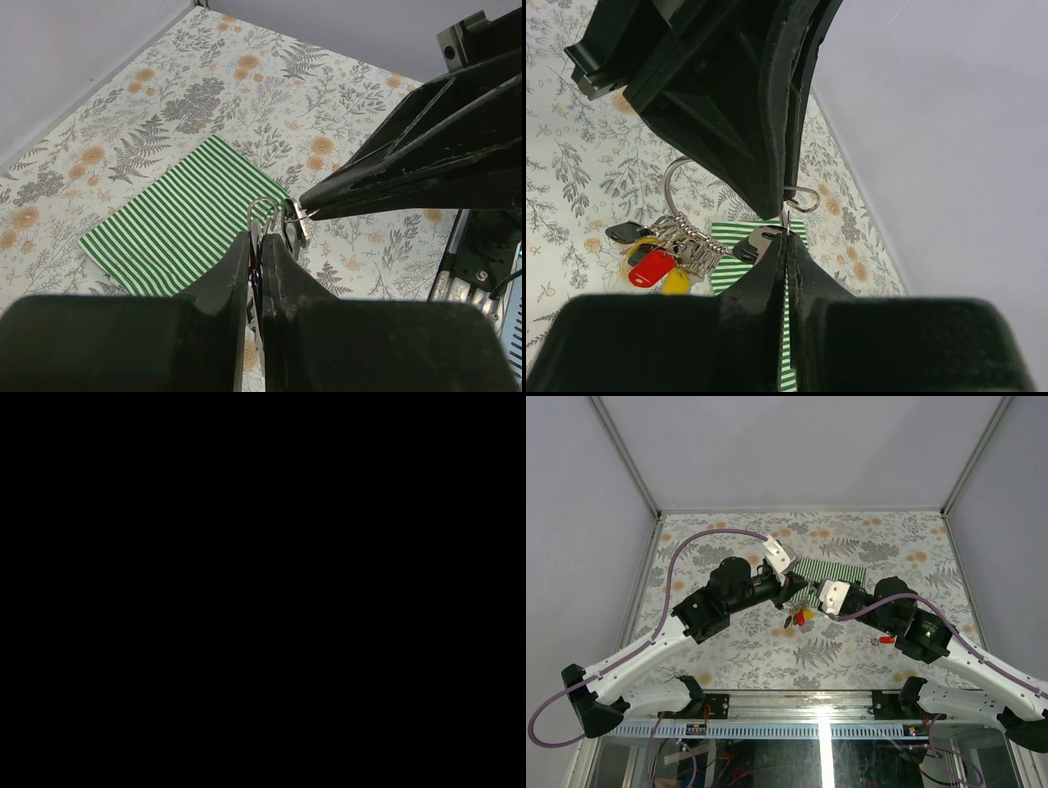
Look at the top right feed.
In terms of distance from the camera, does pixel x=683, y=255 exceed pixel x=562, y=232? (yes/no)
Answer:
No.
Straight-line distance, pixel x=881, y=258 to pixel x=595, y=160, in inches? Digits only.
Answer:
22.8
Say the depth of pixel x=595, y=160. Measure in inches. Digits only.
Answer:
17.1
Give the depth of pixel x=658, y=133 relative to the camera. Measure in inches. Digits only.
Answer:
5.4
